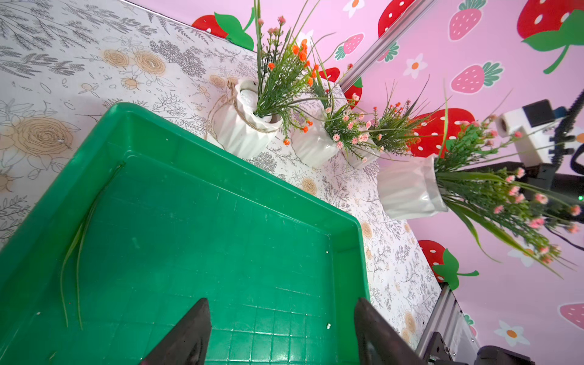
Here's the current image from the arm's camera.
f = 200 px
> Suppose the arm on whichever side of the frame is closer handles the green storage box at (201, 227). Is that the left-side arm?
Yes.
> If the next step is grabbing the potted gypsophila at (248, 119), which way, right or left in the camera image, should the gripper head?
Left.
